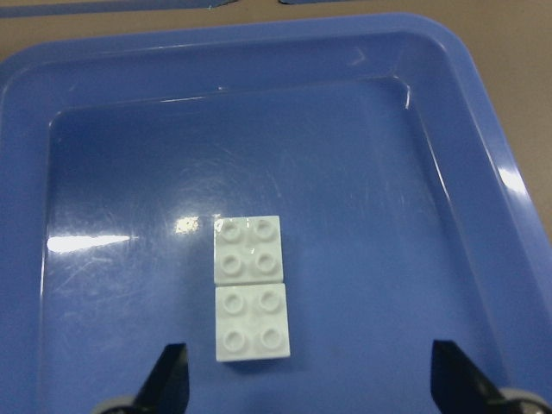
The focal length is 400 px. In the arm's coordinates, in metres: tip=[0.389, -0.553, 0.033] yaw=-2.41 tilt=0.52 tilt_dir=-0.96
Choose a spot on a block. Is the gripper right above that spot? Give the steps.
Block: at (252, 312)
Spot straight below the gripper: (299, 359)
Gap right in the picture: about -0.022 m
Gap up in the picture: about 0.019 m
Picture right, in the arm's axes = (cos(yaw), sin(yaw)) = (cos(-2.41), sin(-2.41)) = (-0.744, -0.668)
Picture up, in the arm's axes = (-sin(yaw), cos(yaw)) = (0.668, -0.744)
Move = gap right * picture right + gap up * picture up = -0.022 * (-0.744, -0.668) + 0.019 * (0.668, -0.744) = (0.029, 0.001) m
Goal = tip + move = (0.389, -0.553) + (0.029, 0.001) = (0.418, -0.552) m
Distance to move = sqrt(0.029^2 + 0.001^2) = 0.029 m
Lined up (within 0.02 m)? 0.029 >= 0.02, so no
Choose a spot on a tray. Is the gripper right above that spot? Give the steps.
Tray: at (348, 127)
Spot straight below the gripper: (299, 359)
Gap right in the picture: about 0.034 m
Gap up in the picture: about 0.129 m
Picture right, in the arm's axes = (cos(yaw), sin(yaw)) = (cos(-2.41), sin(-2.41)) = (-0.744, -0.668)
Picture up, in the arm's axes = (-sin(yaw), cos(yaw)) = (0.668, -0.744)
Move = gap right * picture right + gap up * picture up = 0.034 * (-0.744, -0.668) + 0.129 * (0.668, -0.744) = (0.061, -0.119) m
Goal = tip + move = (0.389, -0.553) + (0.061, -0.119) = (0.450, -0.672) m
Distance to move = sqrt(0.061^2 + (-0.119)^2) = 0.134 m
Lined up (within 0.02 m)? 0.134 >= 0.02, so no
